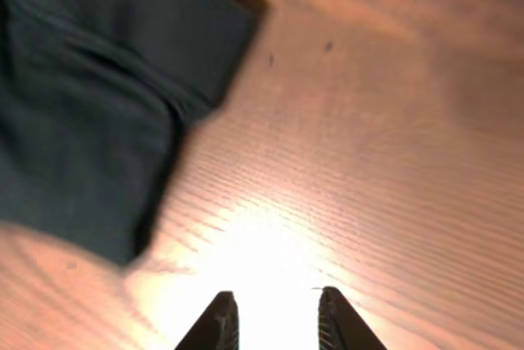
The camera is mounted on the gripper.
In the gripper's frame of reference, is the black cloth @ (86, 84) up or down from the jaws' axis, and how much?
5 millimeters up
How far in front of the end effector tip, along its axis, is the black cloth?
~226 millimeters
In image terms, is the black cloth left of the end effector?
yep
